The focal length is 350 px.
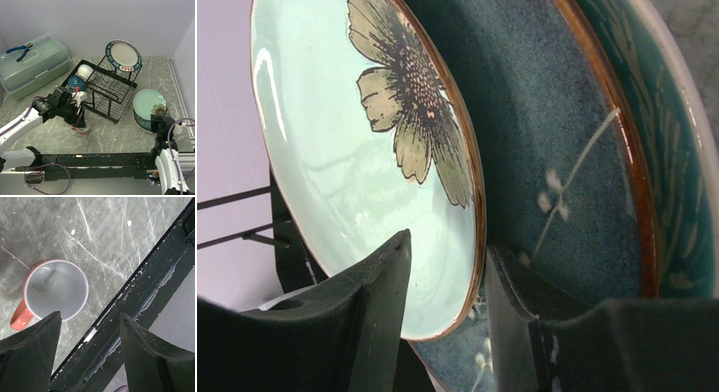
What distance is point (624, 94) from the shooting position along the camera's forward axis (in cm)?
7.9

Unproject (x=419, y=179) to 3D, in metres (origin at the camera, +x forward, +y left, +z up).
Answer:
(0.161, 0.017, 0.007)

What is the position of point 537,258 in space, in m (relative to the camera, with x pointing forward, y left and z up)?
(0.129, -0.029, -0.023)

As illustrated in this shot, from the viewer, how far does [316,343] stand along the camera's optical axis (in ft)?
0.17

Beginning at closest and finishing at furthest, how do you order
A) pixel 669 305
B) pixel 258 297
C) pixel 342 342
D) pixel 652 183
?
pixel 669 305 < pixel 342 342 < pixel 652 183 < pixel 258 297

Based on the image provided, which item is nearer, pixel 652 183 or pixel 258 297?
pixel 652 183

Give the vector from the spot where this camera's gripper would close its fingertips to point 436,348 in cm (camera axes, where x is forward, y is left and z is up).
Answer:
(4.8, 0.7, -6.7)

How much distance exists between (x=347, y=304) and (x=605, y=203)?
0.227 feet

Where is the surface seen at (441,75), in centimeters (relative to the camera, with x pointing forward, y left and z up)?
(11.9, 0.5, 4.1)

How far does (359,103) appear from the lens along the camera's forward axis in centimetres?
17.3

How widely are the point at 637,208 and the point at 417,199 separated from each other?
102 millimetres

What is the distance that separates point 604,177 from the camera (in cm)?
9.2

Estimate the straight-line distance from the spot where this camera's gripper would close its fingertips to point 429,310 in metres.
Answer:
0.04

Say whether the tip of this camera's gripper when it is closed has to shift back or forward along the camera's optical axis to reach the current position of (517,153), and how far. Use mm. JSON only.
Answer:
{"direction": "back", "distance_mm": 30}

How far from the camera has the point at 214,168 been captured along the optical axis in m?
0.58

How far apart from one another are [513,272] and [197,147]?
2.040ft

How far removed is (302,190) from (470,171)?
0.15 metres

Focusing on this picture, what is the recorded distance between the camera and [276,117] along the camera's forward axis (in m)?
0.22

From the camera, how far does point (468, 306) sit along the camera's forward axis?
0.486 feet

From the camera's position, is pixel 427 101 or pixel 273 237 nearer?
pixel 427 101

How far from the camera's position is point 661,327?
0.03 meters

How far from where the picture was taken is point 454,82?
4.72 inches

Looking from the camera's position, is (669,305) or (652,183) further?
(652,183)

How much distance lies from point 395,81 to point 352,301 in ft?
0.33

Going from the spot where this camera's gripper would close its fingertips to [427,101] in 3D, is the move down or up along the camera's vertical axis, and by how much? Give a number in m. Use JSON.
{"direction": "up", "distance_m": 0.054}

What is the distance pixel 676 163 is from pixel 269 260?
31.60 inches

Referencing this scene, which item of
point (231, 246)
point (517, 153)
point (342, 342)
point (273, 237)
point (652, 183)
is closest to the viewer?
point (342, 342)
